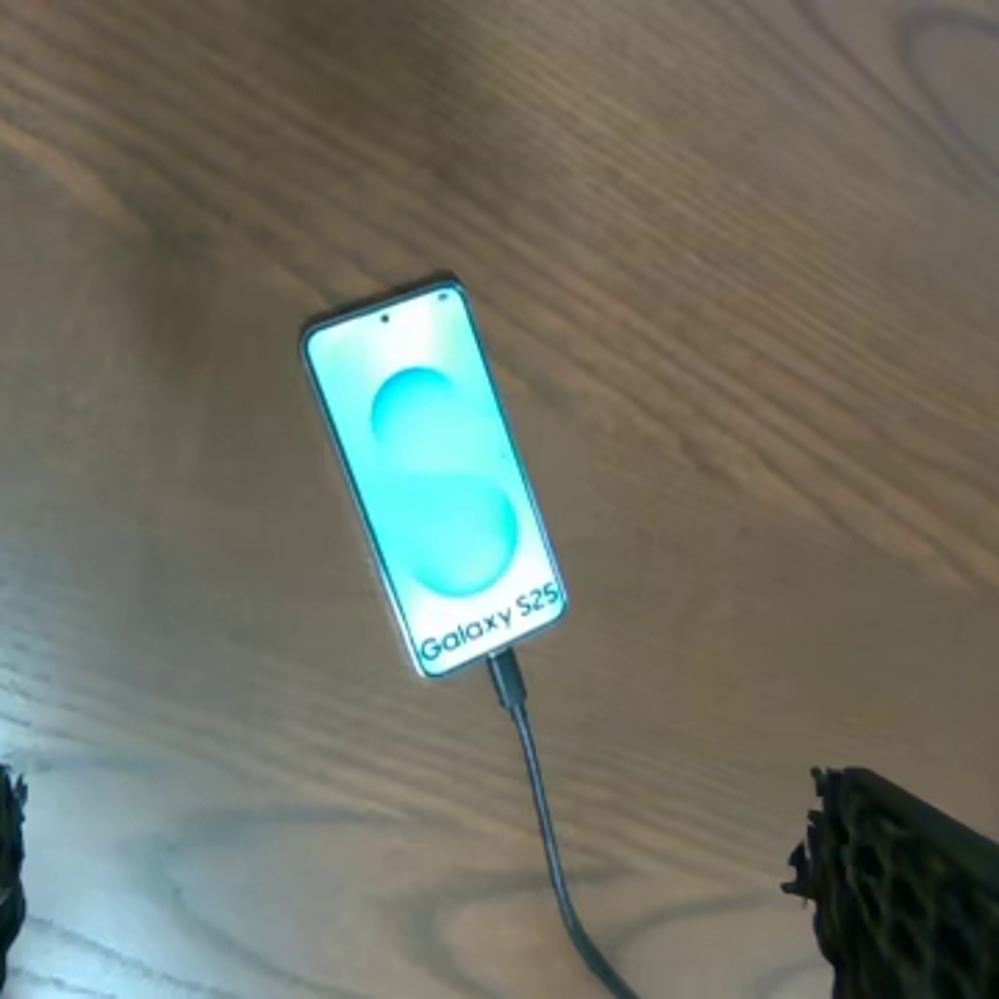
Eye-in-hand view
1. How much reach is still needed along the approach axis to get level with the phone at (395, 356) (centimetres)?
26.7 cm
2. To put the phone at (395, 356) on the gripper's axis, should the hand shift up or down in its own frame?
down
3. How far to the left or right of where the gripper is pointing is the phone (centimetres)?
0.7 cm left
